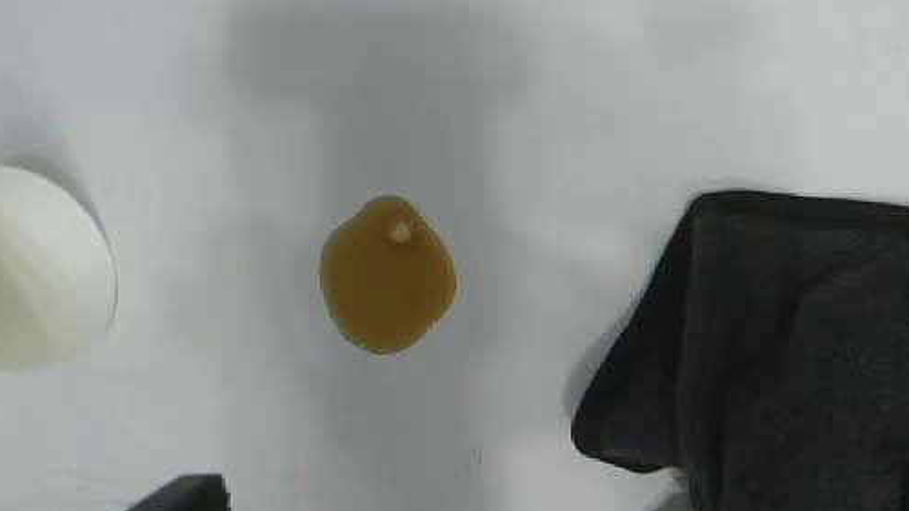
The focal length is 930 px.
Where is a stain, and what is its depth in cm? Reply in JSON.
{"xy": [388, 271], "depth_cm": 27.5}
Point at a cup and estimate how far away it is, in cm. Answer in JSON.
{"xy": [24, 268], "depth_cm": 32.0}
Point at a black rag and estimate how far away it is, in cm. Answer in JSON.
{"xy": [851, 430], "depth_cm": 21.5}
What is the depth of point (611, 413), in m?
0.25
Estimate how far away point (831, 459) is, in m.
0.21
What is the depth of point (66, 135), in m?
0.32
